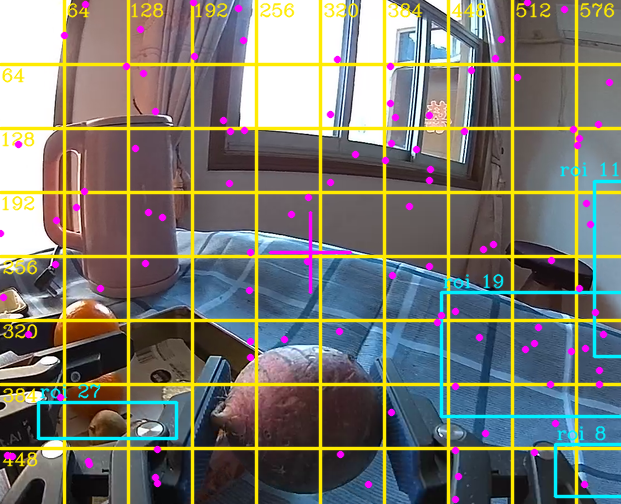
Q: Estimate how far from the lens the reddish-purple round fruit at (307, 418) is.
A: 0.08 m.
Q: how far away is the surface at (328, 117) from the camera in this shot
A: 1.46 m.
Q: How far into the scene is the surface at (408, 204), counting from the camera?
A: 1.76 m.
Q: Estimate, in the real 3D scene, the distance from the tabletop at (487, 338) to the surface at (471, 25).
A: 2.47 m.
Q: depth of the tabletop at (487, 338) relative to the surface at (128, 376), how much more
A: 0.08 m.
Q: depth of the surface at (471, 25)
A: 1.82 m.
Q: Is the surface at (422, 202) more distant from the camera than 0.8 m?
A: Yes.
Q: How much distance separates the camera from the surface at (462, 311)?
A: 0.35 m.
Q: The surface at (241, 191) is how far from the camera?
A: 1.23 m.
